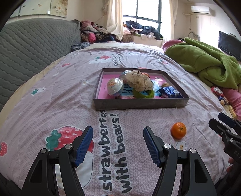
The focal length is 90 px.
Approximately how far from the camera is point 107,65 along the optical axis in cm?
48.7

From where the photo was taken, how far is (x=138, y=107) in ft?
0.803

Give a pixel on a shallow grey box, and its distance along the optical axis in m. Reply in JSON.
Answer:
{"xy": [140, 103], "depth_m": 0.238}

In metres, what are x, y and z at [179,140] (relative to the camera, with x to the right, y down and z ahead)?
(0.141, 0.085, 0.171)

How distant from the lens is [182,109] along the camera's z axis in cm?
25.0

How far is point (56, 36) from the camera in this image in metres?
0.656

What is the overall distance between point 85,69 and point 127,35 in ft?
8.066

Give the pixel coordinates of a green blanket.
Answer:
[207, 64]

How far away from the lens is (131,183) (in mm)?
113

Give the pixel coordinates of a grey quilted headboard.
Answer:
(30,50)

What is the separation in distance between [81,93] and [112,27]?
2400mm

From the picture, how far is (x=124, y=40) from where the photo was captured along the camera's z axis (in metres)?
2.184

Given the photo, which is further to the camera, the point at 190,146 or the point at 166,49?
the point at 166,49

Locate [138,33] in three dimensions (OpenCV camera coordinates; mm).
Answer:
(602, -2126, 2177)

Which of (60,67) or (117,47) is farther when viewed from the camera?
(117,47)

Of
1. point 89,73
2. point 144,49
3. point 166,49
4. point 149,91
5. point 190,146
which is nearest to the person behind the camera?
point 190,146

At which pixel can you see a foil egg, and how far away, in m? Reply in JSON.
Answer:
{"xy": [115, 86], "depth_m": 0.247}

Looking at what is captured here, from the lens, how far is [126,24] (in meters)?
2.021

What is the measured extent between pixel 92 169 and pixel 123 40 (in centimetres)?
277.4

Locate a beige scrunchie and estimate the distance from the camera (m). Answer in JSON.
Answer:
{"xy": [139, 80], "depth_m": 0.237}

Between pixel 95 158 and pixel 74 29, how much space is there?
1.732 meters

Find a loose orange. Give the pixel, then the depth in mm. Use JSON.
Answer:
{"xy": [178, 130], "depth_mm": 166}

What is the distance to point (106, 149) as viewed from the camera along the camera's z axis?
0.161m
